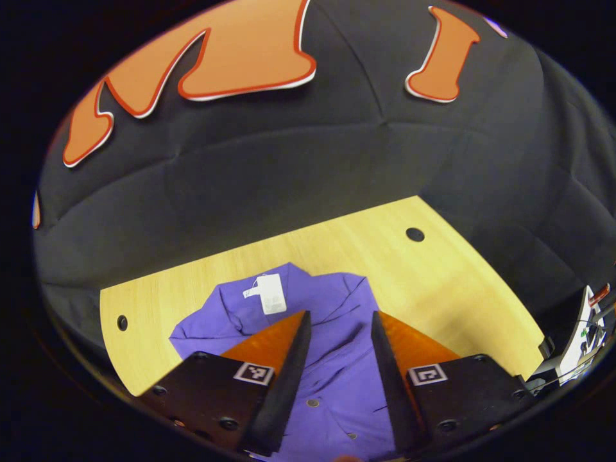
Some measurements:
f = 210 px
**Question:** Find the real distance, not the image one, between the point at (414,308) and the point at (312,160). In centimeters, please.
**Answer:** 39.5

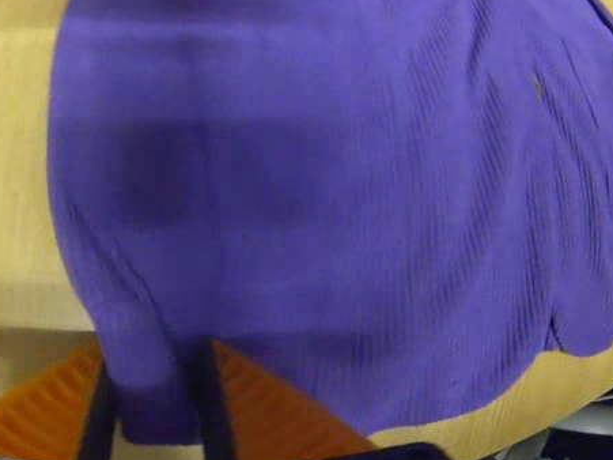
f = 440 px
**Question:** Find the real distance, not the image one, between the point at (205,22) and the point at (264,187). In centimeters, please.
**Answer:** 7.1

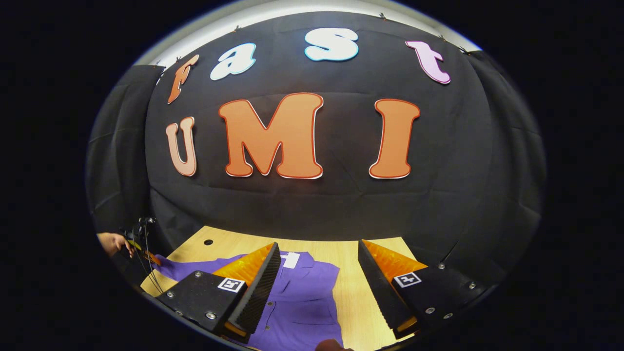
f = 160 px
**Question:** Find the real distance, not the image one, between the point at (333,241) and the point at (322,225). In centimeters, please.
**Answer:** 13.7

